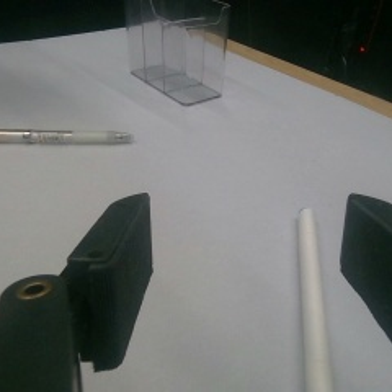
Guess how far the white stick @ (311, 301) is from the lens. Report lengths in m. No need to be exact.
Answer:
The white stick @ (311, 301) sits about 0.20 m away.
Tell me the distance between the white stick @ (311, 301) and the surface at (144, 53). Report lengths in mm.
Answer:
Roughly 350 mm in a straight line.
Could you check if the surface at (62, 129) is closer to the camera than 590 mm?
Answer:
yes
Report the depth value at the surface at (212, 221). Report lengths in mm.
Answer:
It's roughly 260 mm from the lens.
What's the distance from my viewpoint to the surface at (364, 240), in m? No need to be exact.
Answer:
0.09 m.
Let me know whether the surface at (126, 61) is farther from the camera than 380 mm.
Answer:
yes
